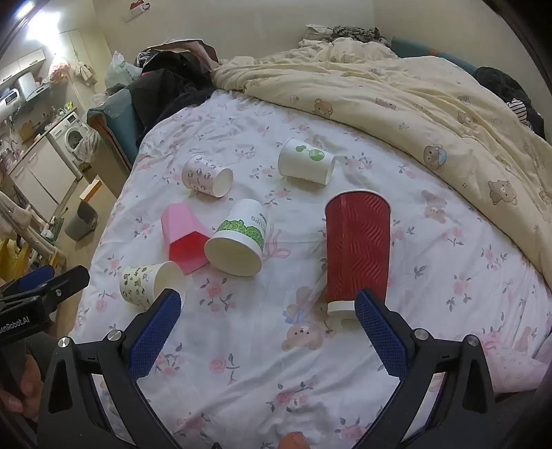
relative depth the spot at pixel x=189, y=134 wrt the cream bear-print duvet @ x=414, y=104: 15 centimeters.
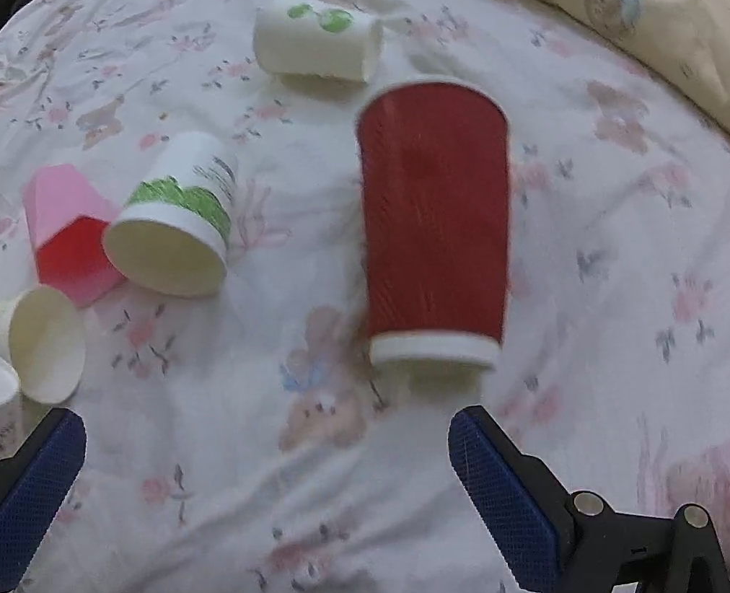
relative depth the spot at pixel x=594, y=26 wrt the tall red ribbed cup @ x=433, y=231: 10 centimeters.
